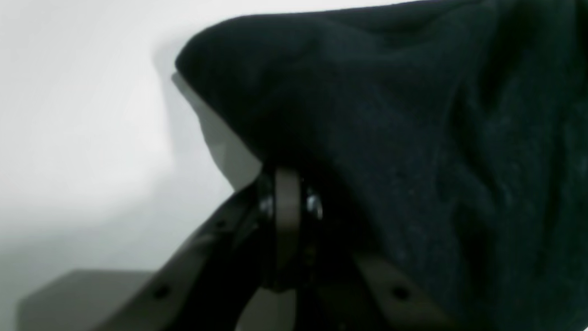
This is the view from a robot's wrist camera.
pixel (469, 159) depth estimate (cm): 13
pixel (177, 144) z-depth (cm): 12
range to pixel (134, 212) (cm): 11
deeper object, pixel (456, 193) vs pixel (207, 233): pixel (456, 193)
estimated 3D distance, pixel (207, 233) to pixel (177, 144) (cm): 5
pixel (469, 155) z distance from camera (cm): 13
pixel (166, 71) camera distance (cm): 12
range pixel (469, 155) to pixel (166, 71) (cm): 13
